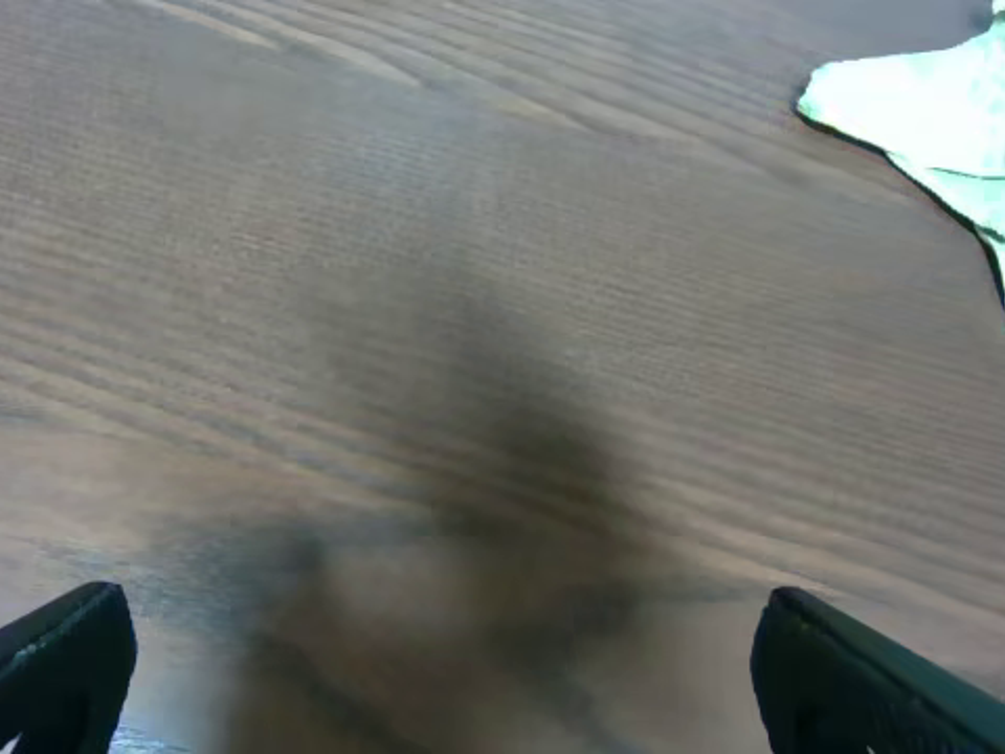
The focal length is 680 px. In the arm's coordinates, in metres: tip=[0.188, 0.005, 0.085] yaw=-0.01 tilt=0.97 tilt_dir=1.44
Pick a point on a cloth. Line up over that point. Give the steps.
Cloth: at (978, 112)
Where the gripper would land: (368, 683)
Error right in the image ≈ 0.292 m
Error up in the image ≈ 0.267 m
Image right, in the arm's axes = (cos(yaw), sin(yaw)) = (cos(-0.01), sin(-0.01)) = (1.000, -0.010)
Image up, in the arm's axes = (-sin(yaw), cos(yaw)) = (0.010, 1.000)
Move = error right · image right + error up · image up = 0.292 · (1.000, -0.010) + 0.267 · (0.010, 1.000) = (0.295, 0.264) m
New position = tip + move = (0.188, 0.005) + (0.295, 0.264) = (0.483, 0.269) m
Distance to move = √(0.295² + 0.264²) = 0.396 m
Lined up before moving (within 0.02 m)? 0.396 ≥ 0.02, so no
